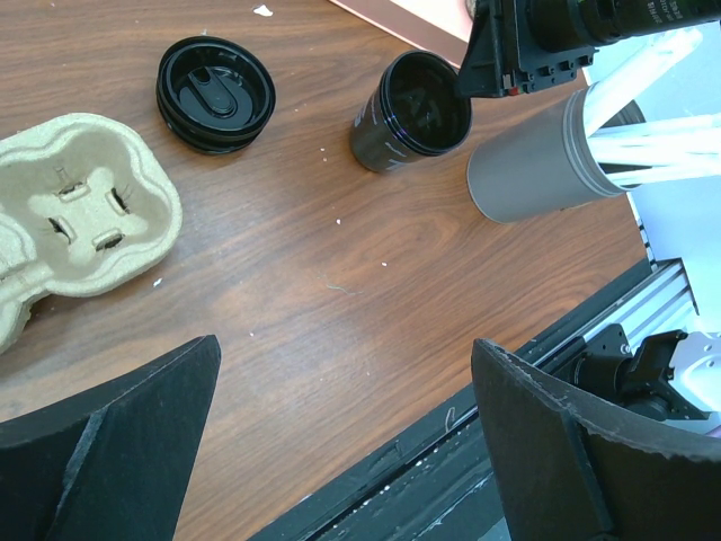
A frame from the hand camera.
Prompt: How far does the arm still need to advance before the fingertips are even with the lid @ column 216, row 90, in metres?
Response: It's 0.276 metres.

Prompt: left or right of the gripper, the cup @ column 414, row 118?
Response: Right, that's it.

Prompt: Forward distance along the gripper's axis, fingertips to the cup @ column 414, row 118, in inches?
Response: 12.2 inches in the pointing direction.

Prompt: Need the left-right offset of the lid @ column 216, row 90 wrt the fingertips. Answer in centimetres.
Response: From here, 11.5 centimetres left.

